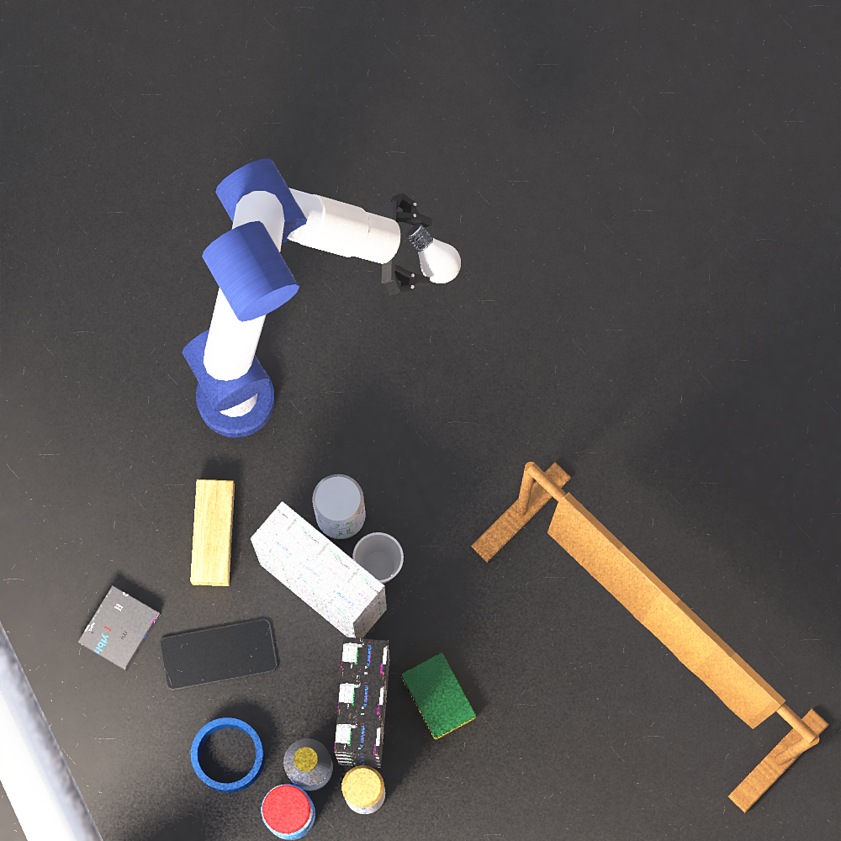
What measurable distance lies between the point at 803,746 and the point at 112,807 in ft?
2.97

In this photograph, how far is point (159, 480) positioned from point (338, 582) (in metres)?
0.37

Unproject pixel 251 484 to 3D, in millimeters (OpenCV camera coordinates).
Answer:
(-225, 86, 3477)

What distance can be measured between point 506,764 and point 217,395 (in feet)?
2.03

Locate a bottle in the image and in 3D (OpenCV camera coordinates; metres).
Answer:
[308,764], at (-0.141, 0.431, 3.259)

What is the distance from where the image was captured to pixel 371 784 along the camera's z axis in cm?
326.0

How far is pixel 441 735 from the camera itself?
3.38 meters

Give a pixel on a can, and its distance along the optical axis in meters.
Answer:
[339,506], 3.347 meters

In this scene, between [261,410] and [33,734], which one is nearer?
[33,734]

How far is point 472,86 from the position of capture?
3.60 meters

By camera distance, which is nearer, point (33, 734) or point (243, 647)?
point (33, 734)

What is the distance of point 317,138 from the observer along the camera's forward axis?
3.58 m

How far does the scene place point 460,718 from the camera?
3.38 m

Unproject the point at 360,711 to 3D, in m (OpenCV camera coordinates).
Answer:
(-0.074, 0.360, 3.216)

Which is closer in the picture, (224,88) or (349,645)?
(349,645)

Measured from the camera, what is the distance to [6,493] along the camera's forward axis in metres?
3.48

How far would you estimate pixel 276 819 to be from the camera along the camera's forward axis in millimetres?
3269

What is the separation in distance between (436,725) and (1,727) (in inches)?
28.14

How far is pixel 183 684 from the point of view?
3.41 m
